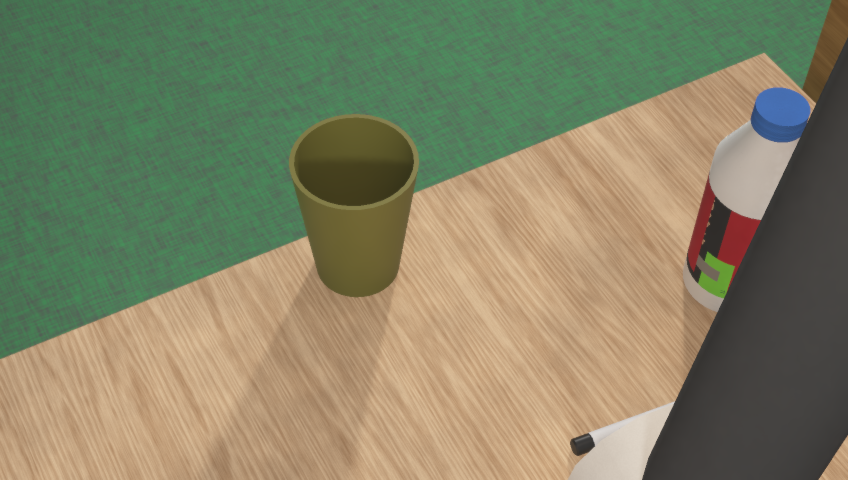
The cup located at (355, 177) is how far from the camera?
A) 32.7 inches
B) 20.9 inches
A

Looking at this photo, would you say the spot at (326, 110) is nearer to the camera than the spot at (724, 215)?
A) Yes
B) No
B

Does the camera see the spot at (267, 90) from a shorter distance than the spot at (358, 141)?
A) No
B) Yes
A

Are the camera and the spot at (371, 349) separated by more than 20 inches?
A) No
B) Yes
B

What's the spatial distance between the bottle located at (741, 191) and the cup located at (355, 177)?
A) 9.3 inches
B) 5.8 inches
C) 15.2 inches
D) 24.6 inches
A

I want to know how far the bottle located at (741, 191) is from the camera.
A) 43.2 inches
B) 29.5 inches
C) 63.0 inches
B

